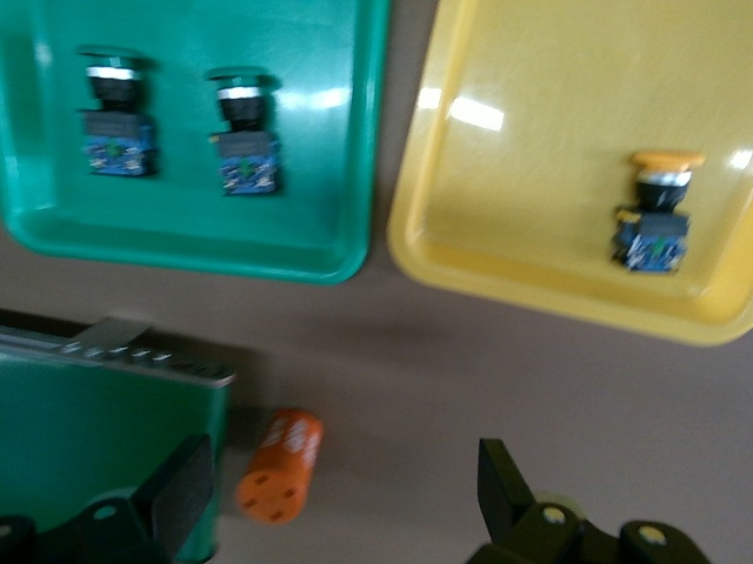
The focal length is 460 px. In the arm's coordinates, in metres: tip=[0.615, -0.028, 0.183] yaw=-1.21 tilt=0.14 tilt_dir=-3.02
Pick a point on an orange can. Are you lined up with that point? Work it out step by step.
Orange can: pixel (273, 488)
Spot straight below the gripper: (370, 301)
Error right in the picture ≈ -0.064 m
Error up in the picture ≈ -0.110 m
Picture right, in the arm's axes = (cos(yaw), sin(yaw)) = (cos(-1.21), sin(-1.21)) = (0.353, -0.936)
Picture up, in the arm's axes = (-sin(yaw), cos(yaw)) = (0.936, 0.353)
Move = error right · picture right + error up · picture up = -0.064 · (0.353, -0.936) + (-0.110) · (0.936, 0.353) = (-0.126, 0.021) m
New position = tip + move = (0.615, -0.028) + (-0.126, 0.021) = (0.489, -0.007) m
Distance to move = √((-0.126)² + 0.021²) = 0.128 m
Lined up (within 0.02 m)? 0.128 ≥ 0.02, so no
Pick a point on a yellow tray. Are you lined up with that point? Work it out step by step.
Yellow tray: pixel (542, 96)
Spot straight below the gripper: (370, 301)
Error right in the picture ≈ 0.117 m
Error up in the picture ≈ 0.143 m
Picture right, in the arm's axes = (cos(yaw), sin(yaw)) = (cos(-1.21), sin(-1.21)) = (0.353, -0.936)
Picture up, in the arm's axes = (-sin(yaw), cos(yaw)) = (0.936, 0.353)
Move = error right · picture right + error up · picture up = 0.117 · (0.353, -0.936) + 0.143 · (0.936, 0.353) = (0.175, -0.059) m
New position = tip + move = (0.615, -0.028) + (0.175, -0.059) = (0.790, -0.087) m
Distance to move = √(0.175² + (-0.059)²) = 0.185 m
Lined up (within 0.02 m)? 0.185 ≥ 0.02, so no
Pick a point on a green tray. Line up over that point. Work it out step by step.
Green tray: pixel (304, 234)
Spot straight below the gripper: (370, 301)
Error right in the picture ≈ -0.047 m
Error up in the picture ≈ 0.052 m
Picture right, in the arm's axes = (cos(yaw), sin(yaw)) = (cos(-1.21), sin(-1.21)) = (0.353, -0.936)
Picture up, in the arm's axes = (-sin(yaw), cos(yaw)) = (0.936, 0.353)
Move = error right · picture right + error up · picture up = -0.047 · (0.353, -0.936) + 0.052 · (0.936, 0.353) = (0.032, 0.062) m
New position = tip + move = (0.615, -0.028) + (0.032, 0.062) = (0.647, 0.034) m
Distance to move = √(0.032² + 0.062²) = 0.070 m
Lined up already (within 0.02 m)? 0.070 ≥ 0.02, so no
